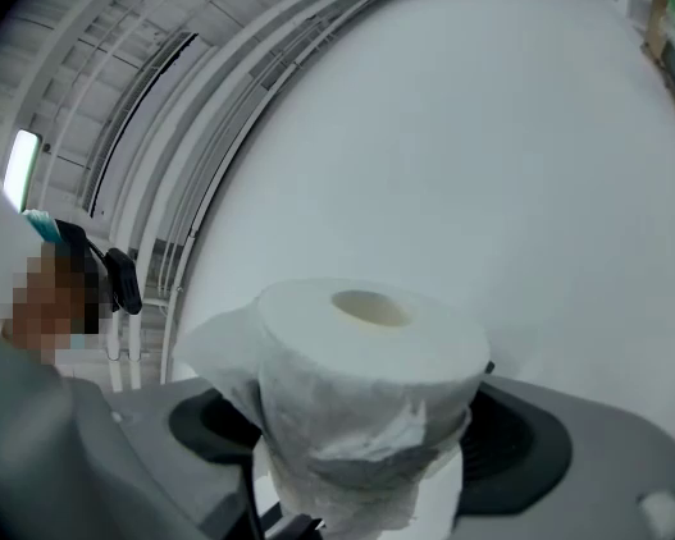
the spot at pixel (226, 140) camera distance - 1.199 m
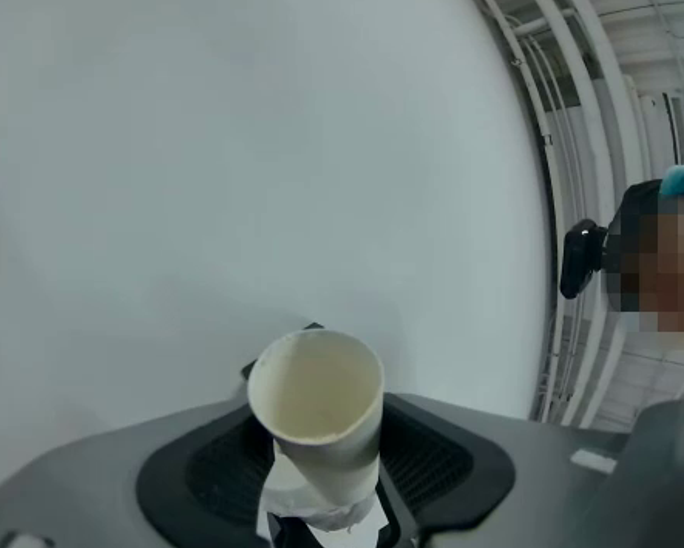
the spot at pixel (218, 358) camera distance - 0.215 m
